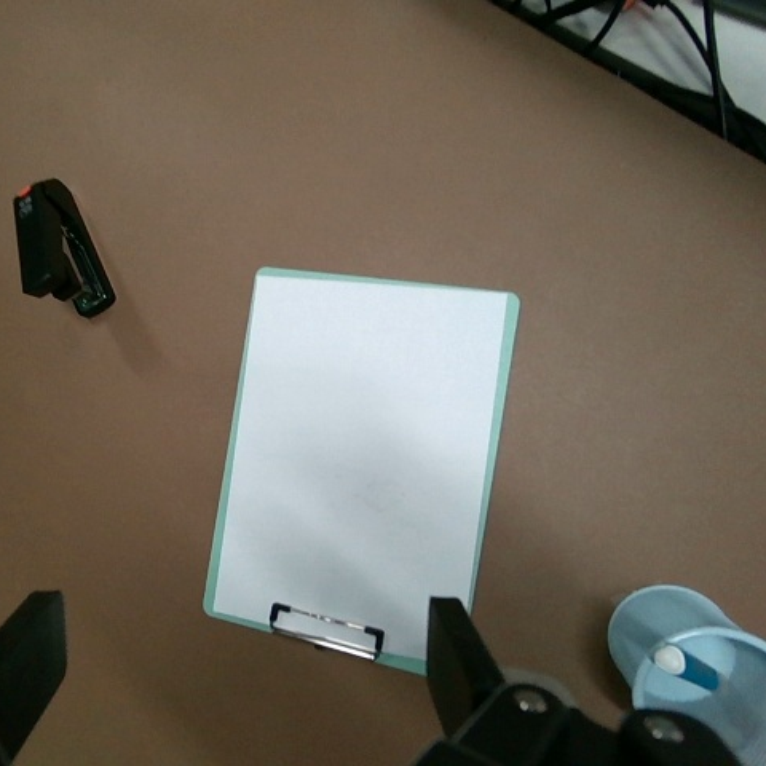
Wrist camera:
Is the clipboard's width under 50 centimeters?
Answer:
yes
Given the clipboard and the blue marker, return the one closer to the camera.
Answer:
the blue marker
